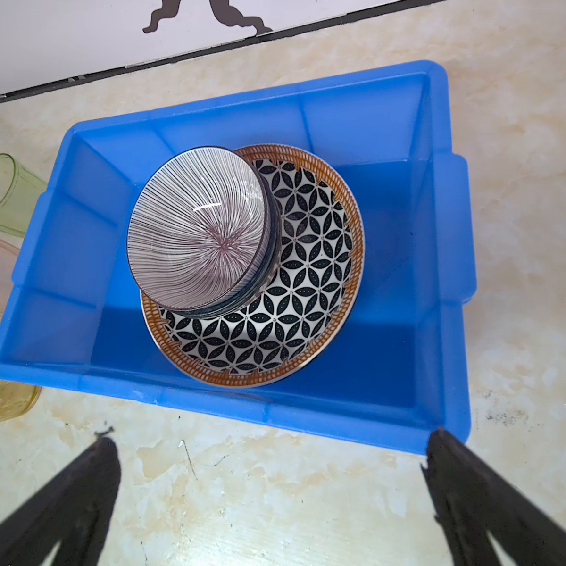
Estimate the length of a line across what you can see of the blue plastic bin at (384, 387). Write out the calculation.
Actual size ≈ 23.9 cm
Edges: (225, 416), (284, 86)
Size in pixels = √((284 − 225)² + (416 − 86)²) = 335 px
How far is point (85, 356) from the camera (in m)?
0.35
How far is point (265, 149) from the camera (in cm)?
29.5
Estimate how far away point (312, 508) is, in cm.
25.2
